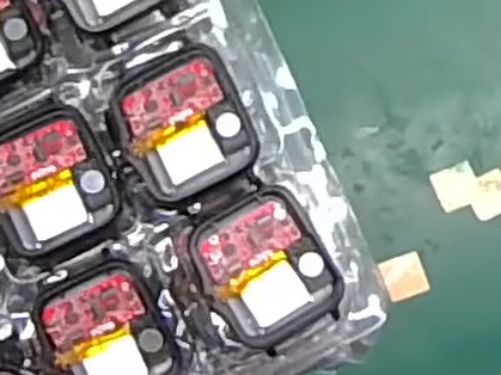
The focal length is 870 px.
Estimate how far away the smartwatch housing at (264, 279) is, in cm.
26.4
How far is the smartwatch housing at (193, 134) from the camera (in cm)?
26.6
